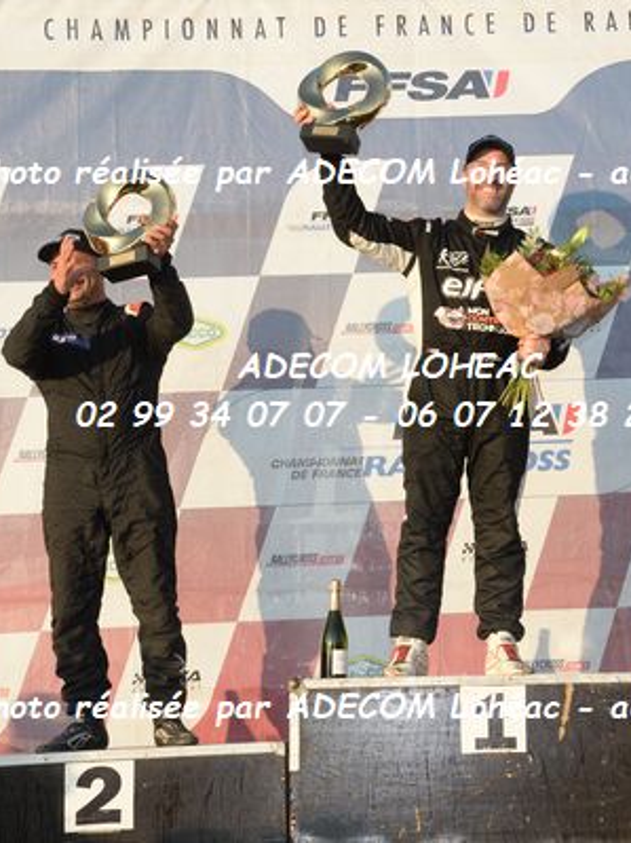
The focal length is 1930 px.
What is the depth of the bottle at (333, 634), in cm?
602.0
